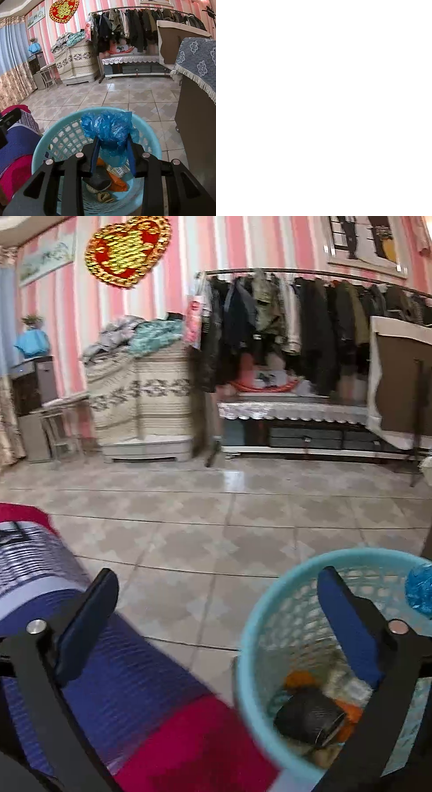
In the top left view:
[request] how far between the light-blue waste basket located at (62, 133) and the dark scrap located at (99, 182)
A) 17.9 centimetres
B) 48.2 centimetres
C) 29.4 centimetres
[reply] A) 17.9 centimetres
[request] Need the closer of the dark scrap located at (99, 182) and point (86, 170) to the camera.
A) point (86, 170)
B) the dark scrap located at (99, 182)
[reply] A) point (86, 170)
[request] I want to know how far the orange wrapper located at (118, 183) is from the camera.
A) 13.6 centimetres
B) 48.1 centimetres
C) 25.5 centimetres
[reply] C) 25.5 centimetres
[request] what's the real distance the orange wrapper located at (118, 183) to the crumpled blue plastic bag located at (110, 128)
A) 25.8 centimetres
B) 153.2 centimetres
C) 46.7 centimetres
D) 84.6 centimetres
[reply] A) 25.8 centimetres
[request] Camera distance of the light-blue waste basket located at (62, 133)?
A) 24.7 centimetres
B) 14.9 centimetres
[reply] A) 24.7 centimetres
